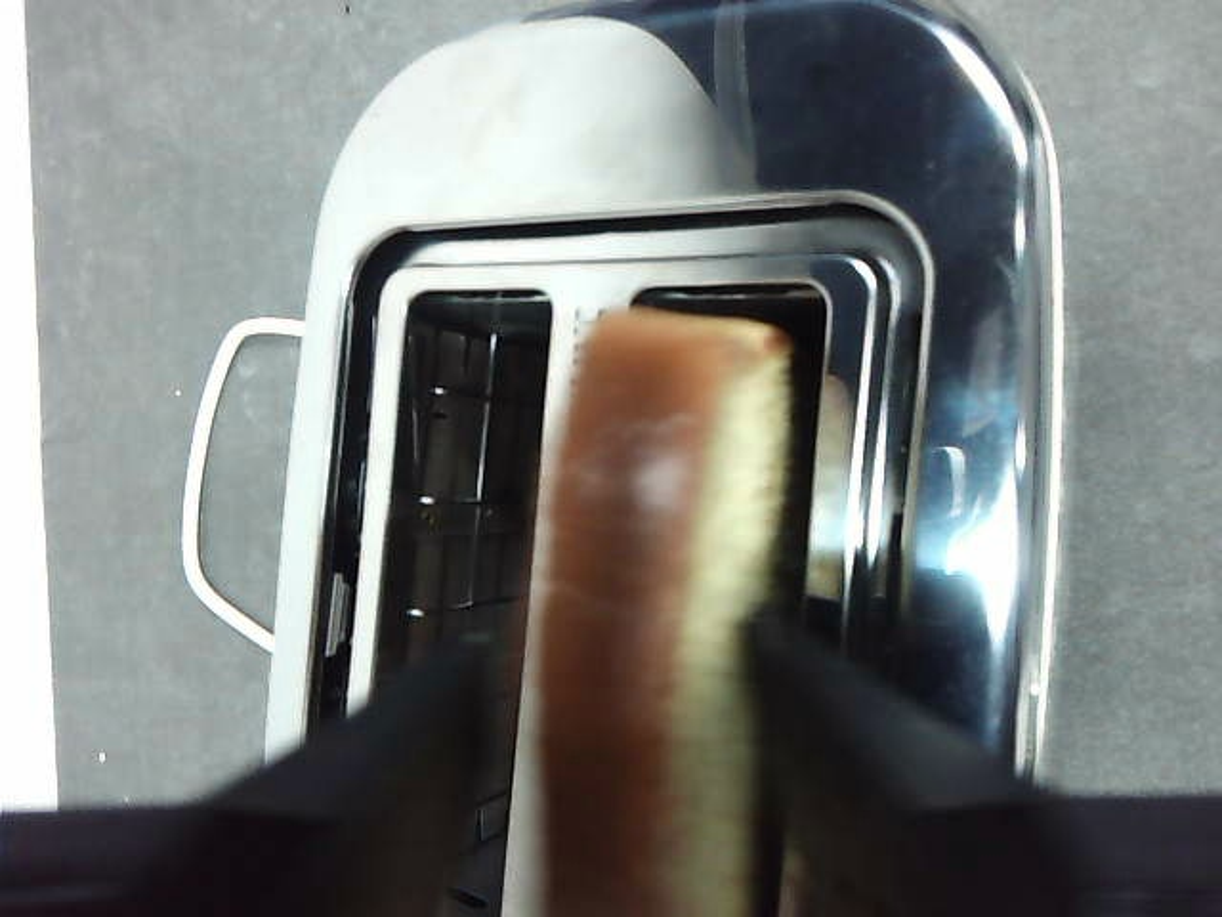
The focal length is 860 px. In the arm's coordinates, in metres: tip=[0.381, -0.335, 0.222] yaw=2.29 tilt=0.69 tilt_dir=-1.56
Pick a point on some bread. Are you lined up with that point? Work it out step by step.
Bread: at (659, 574)
Spot straight below the gripper: (625, 634)
Gap right in the image ≈ 0.006 m
Gap up in the image ≈ 0.010 m
Image right, in the arm's axes = (cos(yaw), sin(yaw)) = (cos(2.29), sin(2.29)) = (-0.659, 0.752)
Image up, in the arm's axes = (-sin(yaw), cos(yaw)) = (-0.752, -0.659)
Move = gap right × image right + gap up × image up = 0.006 × (-0.659, 0.752) + 0.010 × (-0.752, -0.659) = (-0.011, -0.002) m
Target = tip + move = (0.381, -0.335) + (-0.011, -0.002) = (0.370, -0.337) m
Distance to move = √((-0.011)² + (-0.002)²) = 0.011 m
Lined up (within 0.02 m)? 0.011 < 0.02, so yes
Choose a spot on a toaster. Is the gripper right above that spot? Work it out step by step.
Toaster: at (991, 383)
Spot straight below the gripper: (625, 634)
Gap right in the image ≈ 0.049 m
Gap up in the image ≈ 0.038 m
Image right, in the arm's axes = (cos(yaw), sin(yaw)) = (cos(2.29), sin(2.29)) = (-0.659, 0.752)
Image up, in the arm's axes = (-sin(yaw), cos(yaw)) = (-0.752, -0.659)
Move = gap right × image right + gap up × image up = 0.049 × (-0.659, 0.752) + 0.038 × (-0.752, -0.659) = (-0.061, 0.012) m
Target = tip + move = (0.381, -0.335) + (-0.061, 0.012) = (0.320, -0.323) m
Distance to move = √((-0.061)² + 0.012²) = 0.062 m
Lined up (within 0.02 m)? 0.062 ≥ 0.02, so no
